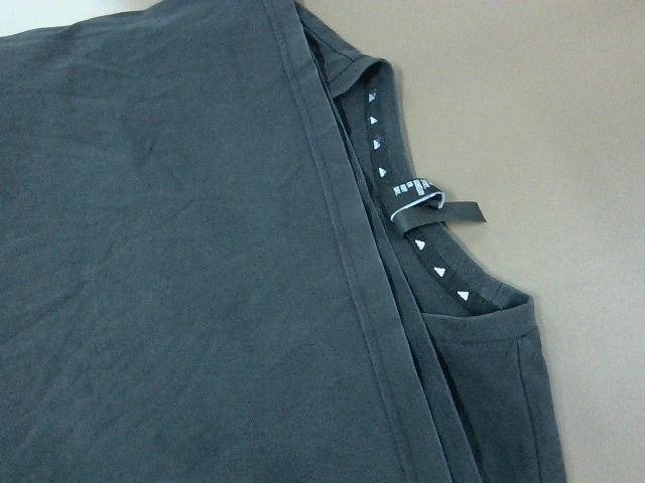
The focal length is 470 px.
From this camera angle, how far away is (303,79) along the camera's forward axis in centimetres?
32.8

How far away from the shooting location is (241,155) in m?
0.318

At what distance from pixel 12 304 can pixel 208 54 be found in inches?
8.78

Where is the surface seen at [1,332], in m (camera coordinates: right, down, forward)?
(-0.202, 0.058, 0.291)

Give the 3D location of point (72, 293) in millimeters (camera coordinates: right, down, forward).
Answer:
(-159, 34, 295)

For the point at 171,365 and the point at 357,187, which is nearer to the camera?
the point at 171,365

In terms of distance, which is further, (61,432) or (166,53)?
(166,53)

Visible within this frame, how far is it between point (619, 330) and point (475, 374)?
0.264 feet

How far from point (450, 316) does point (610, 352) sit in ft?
0.270

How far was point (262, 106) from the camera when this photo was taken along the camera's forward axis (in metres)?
0.330

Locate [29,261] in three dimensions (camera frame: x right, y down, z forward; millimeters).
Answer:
(-194, 14, 307)

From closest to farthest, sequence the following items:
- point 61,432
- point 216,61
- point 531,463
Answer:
point 531,463
point 61,432
point 216,61

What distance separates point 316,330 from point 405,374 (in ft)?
0.178

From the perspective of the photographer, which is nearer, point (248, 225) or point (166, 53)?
point (248, 225)

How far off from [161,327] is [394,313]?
0.139 m

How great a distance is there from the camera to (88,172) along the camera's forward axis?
12.87 inches

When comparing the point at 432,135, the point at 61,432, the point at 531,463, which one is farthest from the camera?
the point at 432,135

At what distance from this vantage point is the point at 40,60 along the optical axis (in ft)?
1.240

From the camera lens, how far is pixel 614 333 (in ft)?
0.807

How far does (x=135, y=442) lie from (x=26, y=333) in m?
0.102

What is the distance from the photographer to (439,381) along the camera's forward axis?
244 mm

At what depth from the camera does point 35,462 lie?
0.855 ft

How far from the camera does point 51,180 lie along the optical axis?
1.078 ft
